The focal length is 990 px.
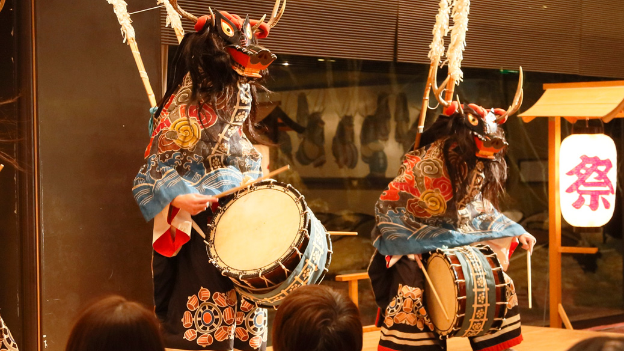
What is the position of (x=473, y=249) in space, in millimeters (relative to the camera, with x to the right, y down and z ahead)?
(726, 332, 4478)

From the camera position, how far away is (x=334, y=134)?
605cm

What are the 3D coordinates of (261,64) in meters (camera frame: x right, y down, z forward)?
(-0.18, -0.40, 3.61)

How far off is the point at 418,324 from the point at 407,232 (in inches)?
16.5

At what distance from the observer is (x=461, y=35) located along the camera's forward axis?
187 inches

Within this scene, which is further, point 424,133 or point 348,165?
point 348,165

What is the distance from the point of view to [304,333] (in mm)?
1825

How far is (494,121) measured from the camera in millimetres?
4540

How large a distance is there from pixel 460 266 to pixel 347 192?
185 cm

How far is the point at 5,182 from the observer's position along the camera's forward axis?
435 cm

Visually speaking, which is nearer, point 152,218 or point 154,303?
point 152,218

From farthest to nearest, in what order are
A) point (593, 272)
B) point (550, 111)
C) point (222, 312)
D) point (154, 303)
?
point (593, 272)
point (550, 111)
point (154, 303)
point (222, 312)

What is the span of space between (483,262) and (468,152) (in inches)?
19.5

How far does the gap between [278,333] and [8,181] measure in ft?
9.07

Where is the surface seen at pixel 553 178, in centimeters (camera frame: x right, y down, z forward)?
(141, 2, 581)

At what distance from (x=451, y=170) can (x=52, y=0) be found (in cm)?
190

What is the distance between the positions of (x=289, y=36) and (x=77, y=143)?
1.48m

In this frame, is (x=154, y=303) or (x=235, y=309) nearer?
(x=235, y=309)

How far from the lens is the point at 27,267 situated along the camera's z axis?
422cm

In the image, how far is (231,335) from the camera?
11.7ft

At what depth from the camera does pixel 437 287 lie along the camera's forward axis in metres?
4.41

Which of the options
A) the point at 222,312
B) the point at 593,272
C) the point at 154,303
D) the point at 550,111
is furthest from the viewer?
the point at 593,272

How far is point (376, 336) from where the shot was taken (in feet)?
18.3
